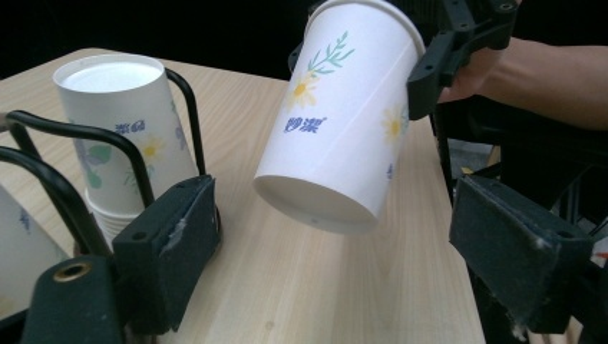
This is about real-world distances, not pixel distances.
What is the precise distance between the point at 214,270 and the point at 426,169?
266mm

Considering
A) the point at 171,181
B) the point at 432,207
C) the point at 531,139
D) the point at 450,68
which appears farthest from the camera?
the point at 531,139

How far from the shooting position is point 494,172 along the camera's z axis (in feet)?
4.077

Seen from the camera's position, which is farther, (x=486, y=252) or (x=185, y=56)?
(x=185, y=56)

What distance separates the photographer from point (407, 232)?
11.51 inches

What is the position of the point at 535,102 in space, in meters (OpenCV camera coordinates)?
(0.238, -0.072, 0.318)

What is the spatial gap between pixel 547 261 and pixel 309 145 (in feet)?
0.248

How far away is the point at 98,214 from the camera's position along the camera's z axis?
0.195m

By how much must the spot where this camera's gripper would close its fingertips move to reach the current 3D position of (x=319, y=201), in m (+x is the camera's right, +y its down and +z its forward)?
(-0.004, 0.004, 0.010)

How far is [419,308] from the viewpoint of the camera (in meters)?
0.234

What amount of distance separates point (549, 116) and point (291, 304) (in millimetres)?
343

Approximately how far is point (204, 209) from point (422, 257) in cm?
23.5

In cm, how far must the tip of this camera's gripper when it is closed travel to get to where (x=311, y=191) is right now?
0.8

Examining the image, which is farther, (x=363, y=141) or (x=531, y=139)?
(x=531, y=139)

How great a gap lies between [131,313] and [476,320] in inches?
9.74

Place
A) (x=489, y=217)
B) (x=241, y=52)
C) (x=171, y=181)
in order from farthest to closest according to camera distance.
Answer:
(x=241, y=52) → (x=171, y=181) → (x=489, y=217)

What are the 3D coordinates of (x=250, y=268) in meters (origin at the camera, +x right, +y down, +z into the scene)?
(-0.042, 0.076, 0.244)

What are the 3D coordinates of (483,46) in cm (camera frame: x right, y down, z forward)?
(8.9, -6.2, 15.3)

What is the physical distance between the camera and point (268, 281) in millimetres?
237

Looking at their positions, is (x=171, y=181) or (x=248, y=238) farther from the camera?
(x=248, y=238)

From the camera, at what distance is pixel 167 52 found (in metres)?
1.043

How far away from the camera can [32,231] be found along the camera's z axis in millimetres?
121

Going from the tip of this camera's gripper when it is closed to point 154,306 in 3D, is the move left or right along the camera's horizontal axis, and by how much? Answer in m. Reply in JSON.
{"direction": "left", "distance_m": 0.042}

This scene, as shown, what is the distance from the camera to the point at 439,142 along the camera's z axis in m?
0.425

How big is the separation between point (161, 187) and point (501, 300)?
0.591ft

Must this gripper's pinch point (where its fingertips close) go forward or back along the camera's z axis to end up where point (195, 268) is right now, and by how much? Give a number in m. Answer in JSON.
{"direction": "back", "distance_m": 0.032}

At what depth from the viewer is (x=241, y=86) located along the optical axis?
19.24 inches
